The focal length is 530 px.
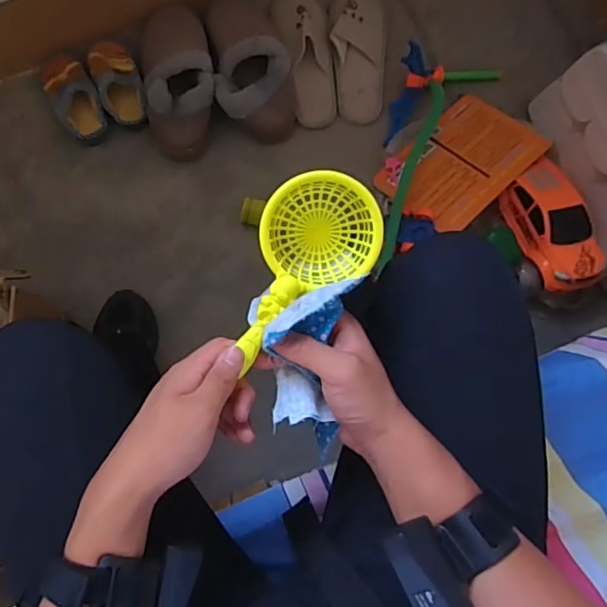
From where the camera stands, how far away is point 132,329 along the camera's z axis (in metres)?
0.82

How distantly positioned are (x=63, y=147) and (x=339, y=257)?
70.1cm

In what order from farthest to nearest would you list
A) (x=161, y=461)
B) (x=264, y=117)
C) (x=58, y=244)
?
(x=264, y=117) → (x=58, y=244) → (x=161, y=461)

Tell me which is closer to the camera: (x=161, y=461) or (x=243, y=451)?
(x=161, y=461)

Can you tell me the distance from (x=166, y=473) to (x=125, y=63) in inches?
30.06

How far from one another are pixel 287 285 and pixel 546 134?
78.9 centimetres

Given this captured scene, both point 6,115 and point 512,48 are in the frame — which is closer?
point 6,115

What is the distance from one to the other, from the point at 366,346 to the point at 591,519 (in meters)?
0.36

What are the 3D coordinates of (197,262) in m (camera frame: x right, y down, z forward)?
(-0.196, -0.074, 0.941)

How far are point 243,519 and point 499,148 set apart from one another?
2.458 ft

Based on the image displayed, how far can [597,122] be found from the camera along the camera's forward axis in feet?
2.88

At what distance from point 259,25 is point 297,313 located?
0.81 m

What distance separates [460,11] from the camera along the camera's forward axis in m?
1.05

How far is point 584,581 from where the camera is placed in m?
0.56

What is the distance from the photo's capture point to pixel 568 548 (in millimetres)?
577

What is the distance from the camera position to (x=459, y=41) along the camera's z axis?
1.06 m

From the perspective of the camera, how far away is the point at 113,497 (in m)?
0.33

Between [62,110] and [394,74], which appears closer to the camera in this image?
[62,110]

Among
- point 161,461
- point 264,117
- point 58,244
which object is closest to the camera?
point 161,461

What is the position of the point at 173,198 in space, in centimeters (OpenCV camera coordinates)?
(-23.4, -18.5, 91.1)

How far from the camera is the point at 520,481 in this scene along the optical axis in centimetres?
45.7

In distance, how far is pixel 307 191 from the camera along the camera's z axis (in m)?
0.40

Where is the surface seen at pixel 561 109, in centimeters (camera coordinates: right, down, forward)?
(41.8, -32.0, 93.2)
